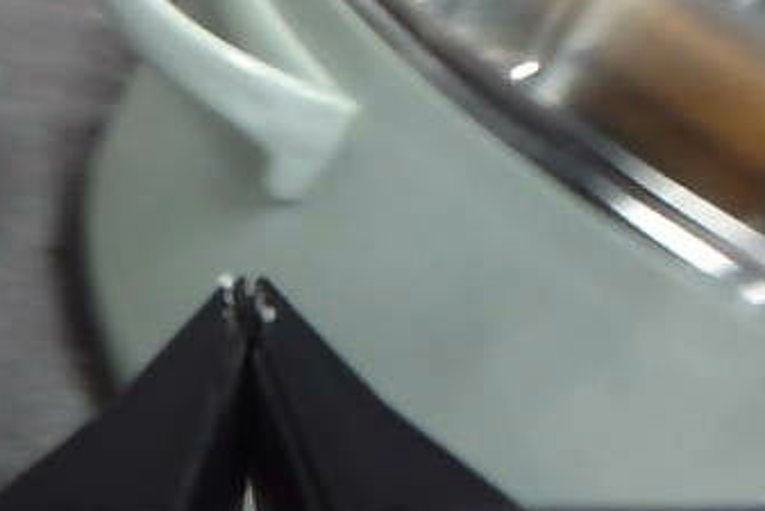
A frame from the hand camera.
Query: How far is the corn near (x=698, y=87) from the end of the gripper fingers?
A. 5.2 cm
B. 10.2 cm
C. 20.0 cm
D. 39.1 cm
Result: C.
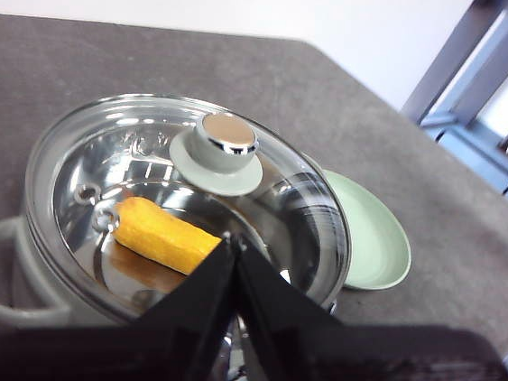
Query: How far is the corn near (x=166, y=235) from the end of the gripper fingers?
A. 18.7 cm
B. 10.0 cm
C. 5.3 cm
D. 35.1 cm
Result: A.
